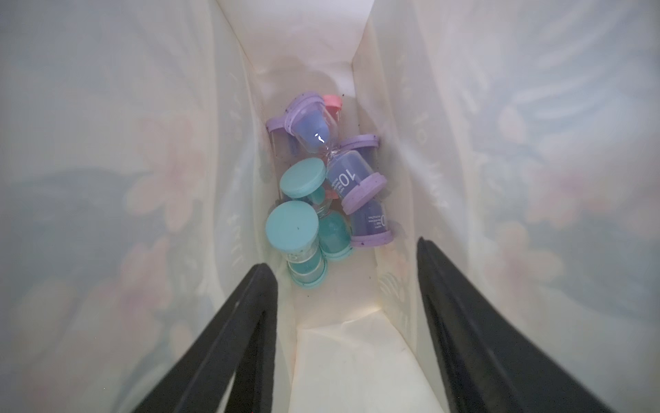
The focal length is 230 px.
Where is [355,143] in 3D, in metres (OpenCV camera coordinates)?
(0.022, -0.047, 0.208)

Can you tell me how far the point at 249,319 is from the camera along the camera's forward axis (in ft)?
0.244

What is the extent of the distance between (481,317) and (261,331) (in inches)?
2.72

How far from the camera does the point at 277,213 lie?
0.647 feet

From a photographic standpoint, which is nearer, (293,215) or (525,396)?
(525,396)

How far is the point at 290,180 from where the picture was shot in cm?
20.5

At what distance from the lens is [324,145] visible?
205 millimetres

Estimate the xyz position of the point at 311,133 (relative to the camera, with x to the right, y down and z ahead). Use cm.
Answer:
(-1.7, -5.3, 19.7)

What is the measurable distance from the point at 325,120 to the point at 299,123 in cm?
2.3

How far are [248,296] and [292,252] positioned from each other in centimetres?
11.0

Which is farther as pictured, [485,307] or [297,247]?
[297,247]

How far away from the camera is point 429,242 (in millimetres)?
91

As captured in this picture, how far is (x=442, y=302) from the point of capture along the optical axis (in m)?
0.073

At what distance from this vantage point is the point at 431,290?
0.266 ft

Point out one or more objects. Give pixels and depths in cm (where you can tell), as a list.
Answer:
- purple hourglass (337, 157): 19.5 cm
- canvas bag (361, 358)
- pink hourglass (333, 102): 21.4 cm

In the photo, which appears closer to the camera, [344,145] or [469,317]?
[469,317]

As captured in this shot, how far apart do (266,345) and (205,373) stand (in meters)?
0.031

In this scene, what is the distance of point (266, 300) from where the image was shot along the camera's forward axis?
8.7 cm
